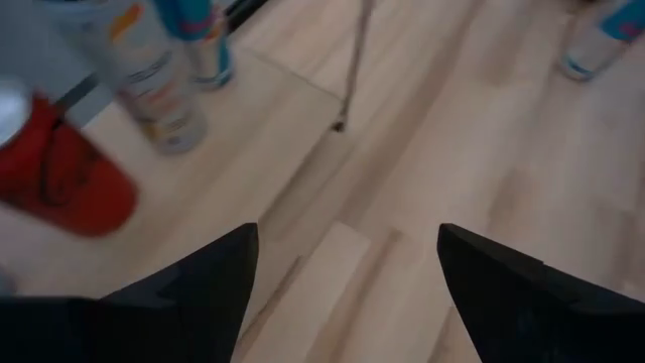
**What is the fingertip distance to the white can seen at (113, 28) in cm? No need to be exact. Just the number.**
18

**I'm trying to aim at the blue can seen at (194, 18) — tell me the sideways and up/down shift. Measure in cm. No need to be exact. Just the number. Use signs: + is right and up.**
[-12, 9]

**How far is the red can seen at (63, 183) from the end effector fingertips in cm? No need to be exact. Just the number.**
19

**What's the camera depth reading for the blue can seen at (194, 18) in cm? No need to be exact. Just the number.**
26

